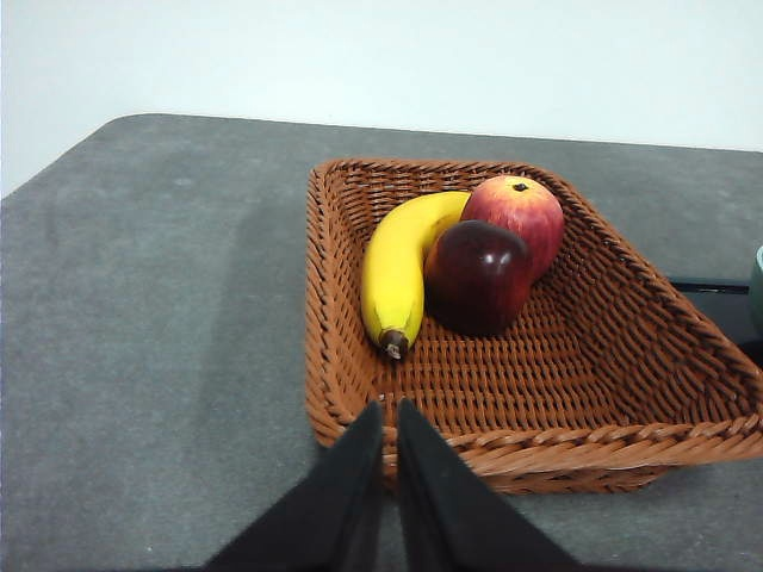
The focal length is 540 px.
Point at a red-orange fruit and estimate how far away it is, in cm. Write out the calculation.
Location: (522, 216)
Opposite edges: (482, 184), (557, 251)
Span in the image = √((557 − 482)² + (251 − 184)²) = 101 px
Physical span ≈ 6.5 cm
Distance from the camera = focal length × physical span ÷ span in the image = 540 × 6.5 ÷ 101 = 34.8 cm
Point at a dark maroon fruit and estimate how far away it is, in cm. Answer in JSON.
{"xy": [477, 278], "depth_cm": 29.7}
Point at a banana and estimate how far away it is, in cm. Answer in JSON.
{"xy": [401, 269], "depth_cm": 30.9}
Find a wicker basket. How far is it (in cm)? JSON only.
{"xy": [358, 393], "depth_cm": 25.2}
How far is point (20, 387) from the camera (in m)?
0.278
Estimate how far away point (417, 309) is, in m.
0.293
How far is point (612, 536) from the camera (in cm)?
23.3
